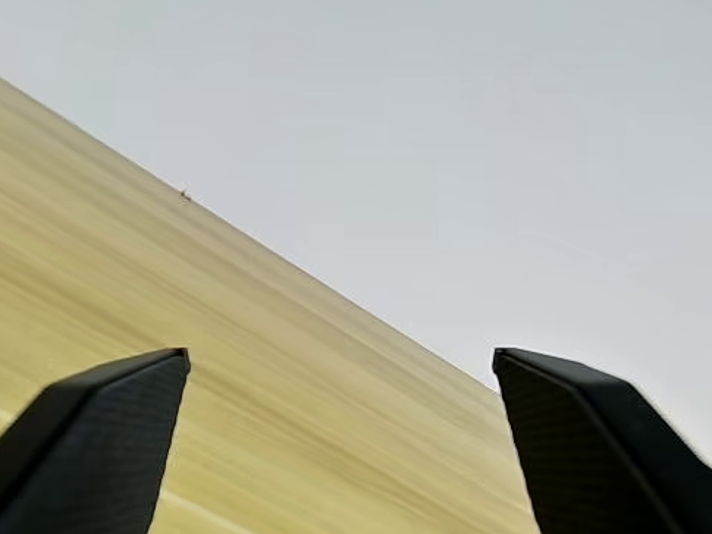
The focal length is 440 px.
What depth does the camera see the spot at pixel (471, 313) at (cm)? Around 76.3 centimetres.
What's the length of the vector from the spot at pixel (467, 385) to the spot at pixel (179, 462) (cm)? roughly 59.4 centimetres
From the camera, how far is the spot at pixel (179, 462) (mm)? I'd estimate 214 millimetres.
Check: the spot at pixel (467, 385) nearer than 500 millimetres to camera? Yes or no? no
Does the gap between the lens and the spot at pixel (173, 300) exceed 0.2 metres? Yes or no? yes
